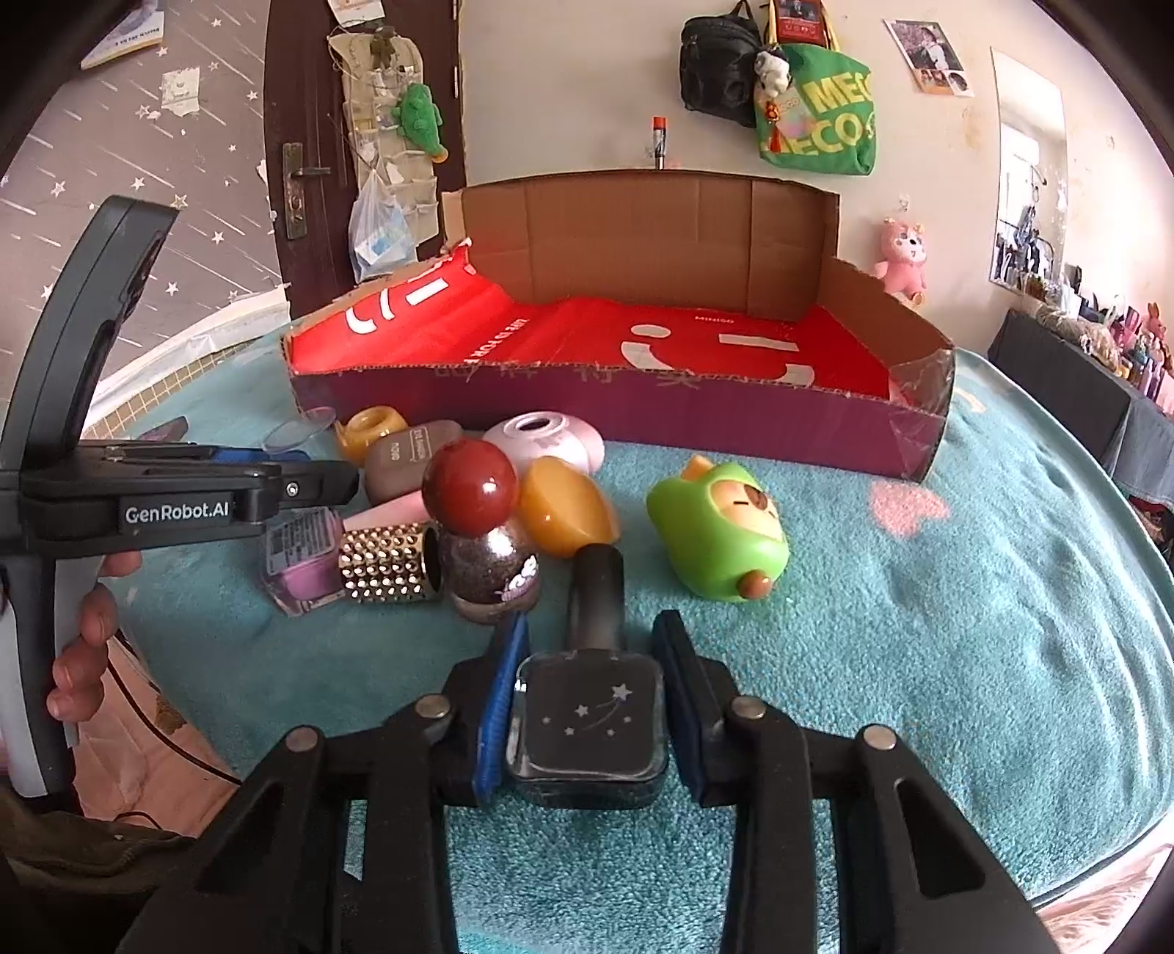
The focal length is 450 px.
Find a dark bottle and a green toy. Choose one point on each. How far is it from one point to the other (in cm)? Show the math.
Dark bottle: pixel (591, 723), depth ≈ 8.6 cm
Green toy: pixel (723, 533), depth ≈ 12.0 cm
Gap across the image ≈ 5.3 cm
Depth gap = 12.0 - 8.6 = 3.4 cm
Total distance = √(gap across the image² + depth gap²) = √(5.3² + 3.4²) = 6.3 cm
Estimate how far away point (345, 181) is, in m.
0.808
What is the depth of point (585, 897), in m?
0.070
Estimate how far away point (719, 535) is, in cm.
12.0
